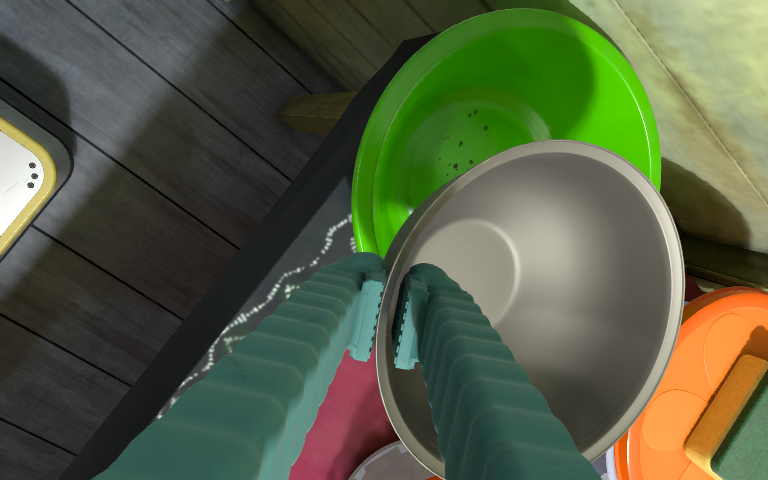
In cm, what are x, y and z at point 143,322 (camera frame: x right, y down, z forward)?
(-48.9, 16.8, 122.7)

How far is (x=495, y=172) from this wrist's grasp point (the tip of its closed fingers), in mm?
116

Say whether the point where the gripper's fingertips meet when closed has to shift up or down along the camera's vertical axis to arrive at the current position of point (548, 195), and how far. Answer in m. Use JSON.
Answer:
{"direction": "up", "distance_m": 0.062}

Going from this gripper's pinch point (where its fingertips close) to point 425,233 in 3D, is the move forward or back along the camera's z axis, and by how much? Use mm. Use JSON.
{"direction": "forward", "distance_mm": 87}

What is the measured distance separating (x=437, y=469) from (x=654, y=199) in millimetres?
193

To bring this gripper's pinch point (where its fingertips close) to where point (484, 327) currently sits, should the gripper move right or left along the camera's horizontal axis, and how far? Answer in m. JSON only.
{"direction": "right", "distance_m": 0.035}

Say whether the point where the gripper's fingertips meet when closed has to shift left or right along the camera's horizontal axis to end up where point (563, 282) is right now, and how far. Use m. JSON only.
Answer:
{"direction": "right", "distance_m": 0.121}

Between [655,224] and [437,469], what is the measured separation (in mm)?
188

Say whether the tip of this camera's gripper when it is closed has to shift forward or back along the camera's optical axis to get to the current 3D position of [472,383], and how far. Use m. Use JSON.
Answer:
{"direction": "back", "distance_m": 0.135}

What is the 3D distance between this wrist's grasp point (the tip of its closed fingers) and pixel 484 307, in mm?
141

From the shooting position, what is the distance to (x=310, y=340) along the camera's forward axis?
0.575ft

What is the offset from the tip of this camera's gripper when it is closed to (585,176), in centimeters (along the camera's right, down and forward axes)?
(11.6, -7.1, 5.4)

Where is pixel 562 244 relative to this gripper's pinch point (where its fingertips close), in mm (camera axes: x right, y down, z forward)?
(118, -31, 108)

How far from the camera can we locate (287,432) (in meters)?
0.137

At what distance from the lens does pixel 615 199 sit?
361 millimetres

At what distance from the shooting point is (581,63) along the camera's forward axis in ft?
1.642

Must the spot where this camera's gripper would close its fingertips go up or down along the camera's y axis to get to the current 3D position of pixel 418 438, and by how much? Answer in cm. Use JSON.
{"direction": "down", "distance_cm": 7.3}

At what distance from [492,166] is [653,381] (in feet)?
0.594

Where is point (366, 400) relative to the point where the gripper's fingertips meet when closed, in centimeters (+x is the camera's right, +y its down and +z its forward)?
(-2.0, 11.9, 27.3)

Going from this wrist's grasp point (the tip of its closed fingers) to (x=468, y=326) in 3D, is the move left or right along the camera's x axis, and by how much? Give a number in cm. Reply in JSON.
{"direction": "right", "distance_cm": 2.8}
